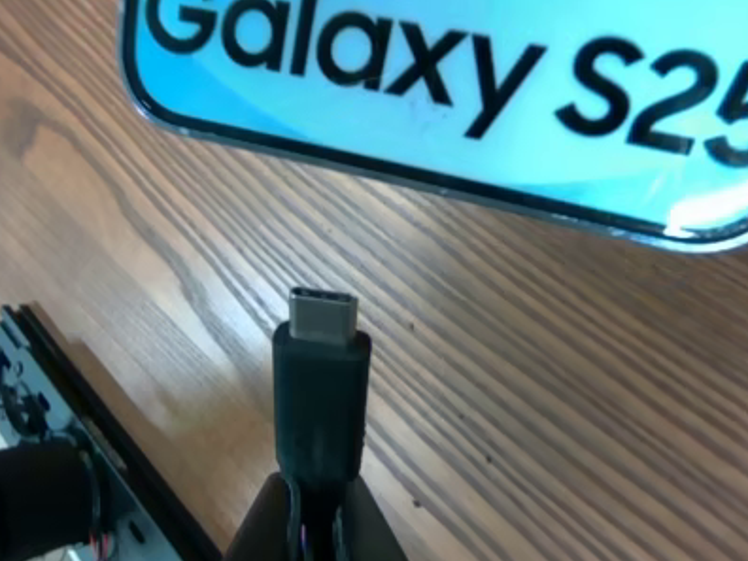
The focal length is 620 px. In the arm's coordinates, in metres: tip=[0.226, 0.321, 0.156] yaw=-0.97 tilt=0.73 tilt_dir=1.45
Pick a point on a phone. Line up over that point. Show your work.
Phone: at (597, 82)
Where the gripper would land: (563, 381)
Error right in the image ≈ 0.044 m
Error up in the image ≈ 0.051 m
Image right, in the arm's axes = (cos(yaw), sin(yaw)) = (cos(-0.97), sin(-0.97)) = (0.565, -0.825)
Image up, in the arm's axes = (-sin(yaw), cos(yaw)) = (0.825, 0.565)
Move = error right × image right + error up × image up = 0.044 × (0.565, -0.825) + 0.051 × (0.825, 0.565) = (0.067, -0.007) m
New position = tip + move = (0.226, 0.321) + (0.067, -0.007) = (0.293, 0.314) m
Length of the move = √(0.067² + (-0.007)²) = 0.067 m
Already lined up (within 0.02 m)? 0.067 ≥ 0.02, so no
